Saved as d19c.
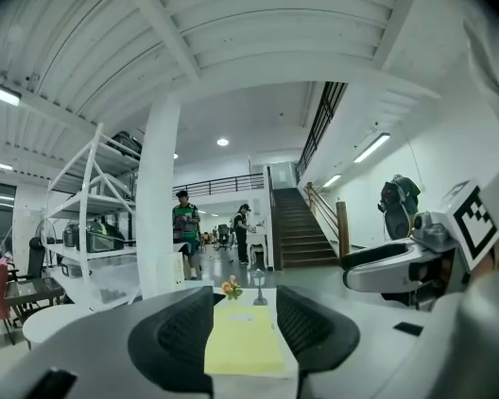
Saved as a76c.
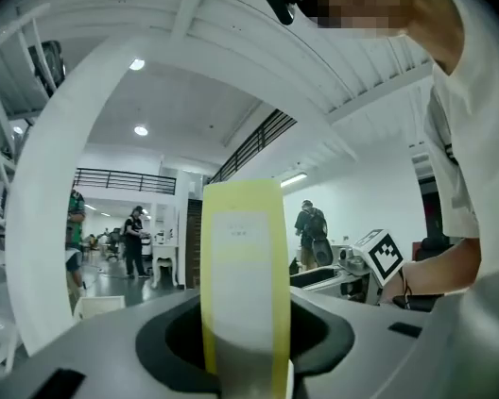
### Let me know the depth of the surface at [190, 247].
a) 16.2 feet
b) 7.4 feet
b) 7.4 feet

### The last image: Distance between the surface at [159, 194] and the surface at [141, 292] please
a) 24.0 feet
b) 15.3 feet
b) 15.3 feet

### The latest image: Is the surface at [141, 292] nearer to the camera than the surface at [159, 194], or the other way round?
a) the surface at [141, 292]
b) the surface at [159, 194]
a) the surface at [141, 292]

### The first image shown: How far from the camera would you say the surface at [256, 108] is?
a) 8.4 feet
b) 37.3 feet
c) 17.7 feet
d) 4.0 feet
c) 17.7 feet

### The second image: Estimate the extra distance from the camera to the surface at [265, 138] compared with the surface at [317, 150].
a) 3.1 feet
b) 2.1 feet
b) 2.1 feet

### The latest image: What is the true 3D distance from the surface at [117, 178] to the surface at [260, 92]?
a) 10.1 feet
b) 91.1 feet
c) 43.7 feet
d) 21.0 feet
d) 21.0 feet

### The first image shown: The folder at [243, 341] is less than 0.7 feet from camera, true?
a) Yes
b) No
b) No

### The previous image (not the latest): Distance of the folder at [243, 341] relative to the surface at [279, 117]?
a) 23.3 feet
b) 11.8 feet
a) 23.3 feet

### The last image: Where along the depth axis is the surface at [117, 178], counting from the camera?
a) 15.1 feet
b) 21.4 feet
a) 15.1 feet

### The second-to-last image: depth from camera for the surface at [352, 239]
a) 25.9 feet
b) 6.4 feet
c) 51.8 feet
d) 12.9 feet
d) 12.9 feet

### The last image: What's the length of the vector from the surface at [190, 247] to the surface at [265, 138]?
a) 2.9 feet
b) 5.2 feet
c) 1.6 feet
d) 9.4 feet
d) 9.4 feet

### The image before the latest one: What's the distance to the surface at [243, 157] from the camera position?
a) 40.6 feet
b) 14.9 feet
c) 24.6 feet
c) 24.6 feet

